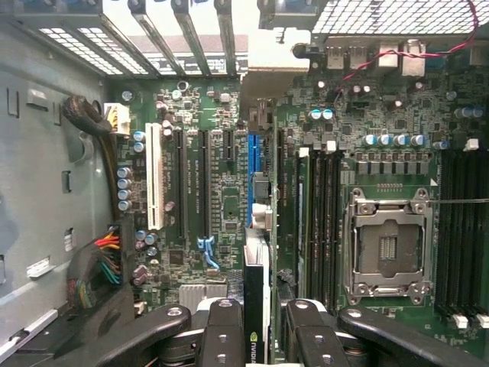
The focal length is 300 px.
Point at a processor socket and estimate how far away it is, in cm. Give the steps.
Location: (387, 248)
Edge pixels: (388, 200), (388, 296)
Span in pixels = 296 - 200 = 96 px
Physical span ≈ 8.3 cm
Distance from the camera = focal length × physical span / span in pixels = 300 × 8.3 / 96 = 25.9 cm
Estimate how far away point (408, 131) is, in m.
0.251
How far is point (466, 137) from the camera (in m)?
0.249
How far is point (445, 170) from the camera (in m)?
0.252
